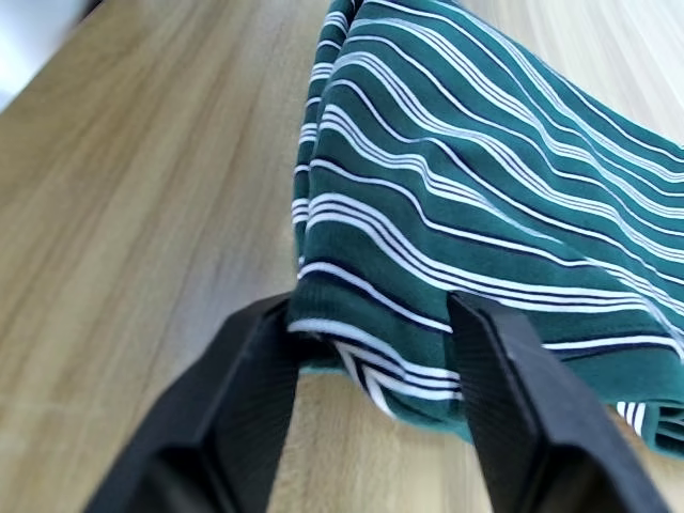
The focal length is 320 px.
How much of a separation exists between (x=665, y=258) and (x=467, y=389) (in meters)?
0.192

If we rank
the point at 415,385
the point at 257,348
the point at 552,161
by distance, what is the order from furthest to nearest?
the point at 552,161 → the point at 415,385 → the point at 257,348

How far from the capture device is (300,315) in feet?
0.275

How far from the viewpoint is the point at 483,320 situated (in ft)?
0.241

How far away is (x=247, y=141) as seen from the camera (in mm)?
123

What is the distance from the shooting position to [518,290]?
4.82 inches

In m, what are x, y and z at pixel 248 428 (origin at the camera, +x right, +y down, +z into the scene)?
(-0.020, 0.031, 0.066)

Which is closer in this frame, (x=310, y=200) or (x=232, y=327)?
(x=232, y=327)

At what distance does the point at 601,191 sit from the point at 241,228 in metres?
0.195

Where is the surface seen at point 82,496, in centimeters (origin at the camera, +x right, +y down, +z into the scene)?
(-5.6, 4.7, 6.8)

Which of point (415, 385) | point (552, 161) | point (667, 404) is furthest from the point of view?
point (552, 161)

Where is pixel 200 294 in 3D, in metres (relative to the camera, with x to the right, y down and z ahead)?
(-0.043, 0.005, 0.096)

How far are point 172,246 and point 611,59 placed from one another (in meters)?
0.418

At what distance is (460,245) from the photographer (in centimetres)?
12.1

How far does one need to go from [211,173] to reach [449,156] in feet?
0.312

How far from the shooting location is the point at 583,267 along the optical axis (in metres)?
0.137

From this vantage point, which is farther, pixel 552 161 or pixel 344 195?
pixel 552 161

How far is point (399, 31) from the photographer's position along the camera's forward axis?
5.88 inches

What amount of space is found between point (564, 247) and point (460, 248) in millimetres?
57

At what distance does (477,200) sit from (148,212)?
0.121 m

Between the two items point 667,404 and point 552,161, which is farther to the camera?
point 552,161

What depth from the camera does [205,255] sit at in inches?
3.91

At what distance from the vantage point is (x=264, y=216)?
112 millimetres
